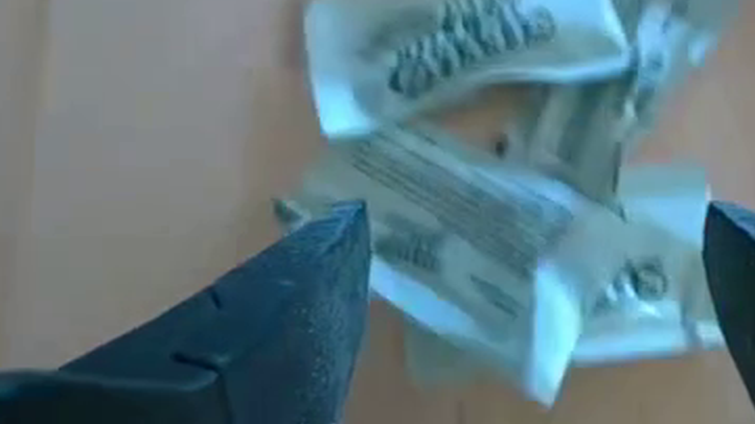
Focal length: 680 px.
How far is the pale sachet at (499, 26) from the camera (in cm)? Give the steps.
Actual size ~ 5.9 cm
Edges: (309, 71), (609, 1)
Apparent size = sqrt((609 - 309)**2 + (71 - 1)**2) = 308 px
Depth = focal length * actual size / apparent size = 680 * 5.9 / 308 = 13.0 cm
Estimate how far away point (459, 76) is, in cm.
12.7
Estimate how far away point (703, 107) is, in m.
0.132
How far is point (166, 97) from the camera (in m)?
0.134
